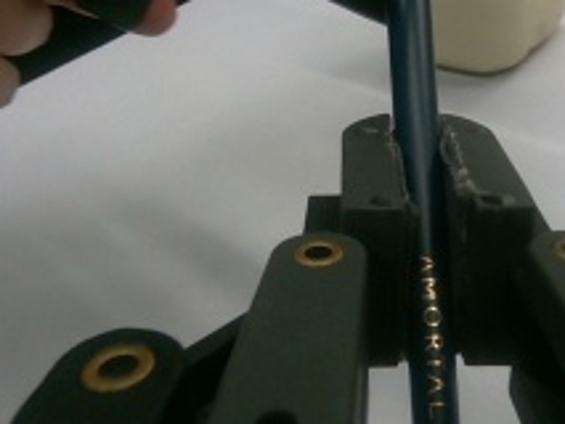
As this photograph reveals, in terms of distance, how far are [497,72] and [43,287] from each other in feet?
0.78

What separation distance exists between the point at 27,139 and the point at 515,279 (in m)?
0.36

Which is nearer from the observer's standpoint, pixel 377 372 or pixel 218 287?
pixel 377 372

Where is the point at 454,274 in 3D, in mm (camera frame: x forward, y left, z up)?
(82, -25, -9)

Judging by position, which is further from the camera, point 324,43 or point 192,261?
point 324,43

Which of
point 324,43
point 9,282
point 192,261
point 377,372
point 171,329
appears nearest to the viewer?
point 377,372

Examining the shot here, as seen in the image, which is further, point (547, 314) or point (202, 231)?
point (202, 231)

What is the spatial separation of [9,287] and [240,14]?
0.27 meters

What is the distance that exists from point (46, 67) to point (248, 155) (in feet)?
0.79

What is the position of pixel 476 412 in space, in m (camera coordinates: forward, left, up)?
(0.163, -0.056, -0.058)

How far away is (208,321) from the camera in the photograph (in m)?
0.22

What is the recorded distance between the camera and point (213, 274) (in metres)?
0.24

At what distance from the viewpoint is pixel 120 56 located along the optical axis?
44.6cm

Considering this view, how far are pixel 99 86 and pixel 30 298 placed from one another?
194 mm

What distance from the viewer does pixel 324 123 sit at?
30.1 centimetres

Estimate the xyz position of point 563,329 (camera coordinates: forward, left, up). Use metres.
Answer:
(0.060, -0.031, -0.013)

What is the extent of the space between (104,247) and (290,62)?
0.17 metres

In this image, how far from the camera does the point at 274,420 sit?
5.2 centimetres

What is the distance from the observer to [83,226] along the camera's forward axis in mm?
290

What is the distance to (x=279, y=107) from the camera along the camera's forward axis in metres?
0.33

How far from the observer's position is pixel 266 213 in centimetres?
25.8

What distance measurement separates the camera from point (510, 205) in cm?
7.4

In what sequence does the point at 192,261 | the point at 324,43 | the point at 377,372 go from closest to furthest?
the point at 377,372 < the point at 192,261 < the point at 324,43
